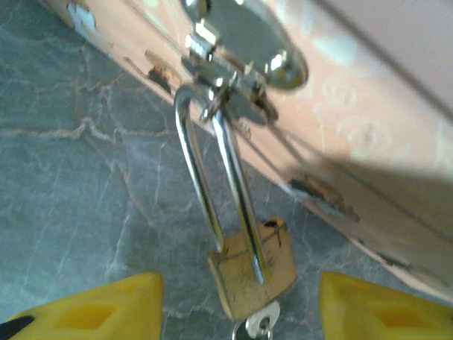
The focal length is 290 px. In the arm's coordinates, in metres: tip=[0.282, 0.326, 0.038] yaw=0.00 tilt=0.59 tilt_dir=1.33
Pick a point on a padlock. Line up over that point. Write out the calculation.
Padlock: at (249, 272)
Going straight down, the gripper lands at: (240, 282)
Offset right in the picture ≈ 0.003 m
Offset up in the picture ≈ 0.003 m
Picture right, in the arm's axes = (cos(yaw), sin(yaw)) = (cos(0.00), sin(0.00)) = (1.000, 0.000)
Picture up, in the arm's axes = (-sin(yaw), cos(yaw)) = (0.000, 1.000)
Move = offset right * picture right + offset up * picture up = 0.003 * (1.000, 0.000) + 0.003 * (0.000, 1.000) = (0.003, 0.003) m
Target = tip + move = (0.282, 0.326) + (0.003, 0.003) = (0.285, 0.329) m
Distance to move = sqrt(0.003^2 + 0.003^2) = 0.004 m
Already lined up (within 0.02 m)? 0.004 < 0.02, so yes
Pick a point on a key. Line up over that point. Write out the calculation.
Key: at (255, 322)
Going straight down, the gripper lands at: (240, 282)
Offset right in the picture ≈ 0.008 m
Offset up in the picture ≈ -0.018 m
Picture right, in the arm's axes = (cos(yaw), sin(yaw)) = (cos(0.00), sin(0.00)) = (1.000, 0.000)
Picture up, in the arm's axes = (-sin(yaw), cos(yaw)) = (0.000, 1.000)
Move = offset right * picture right + offset up * picture up = 0.008 * (1.000, 0.000) + (-0.018) * (0.000, 1.000) = (0.008, -0.018) m
Target = tip + move = (0.282, 0.326) + (0.008, -0.018) = (0.290, 0.308) m
Distance to move = sqrt(0.008^2 + (-0.018)^2) = 0.01970 m
Already lined up (within 0.02 m)? 0.01970 < 0.02, so yes
